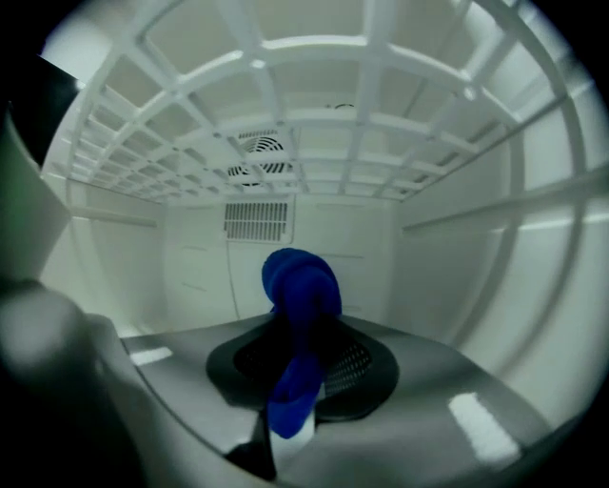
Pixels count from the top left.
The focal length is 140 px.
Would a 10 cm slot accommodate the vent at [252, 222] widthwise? yep
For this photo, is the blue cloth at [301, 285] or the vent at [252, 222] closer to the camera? blue cloth
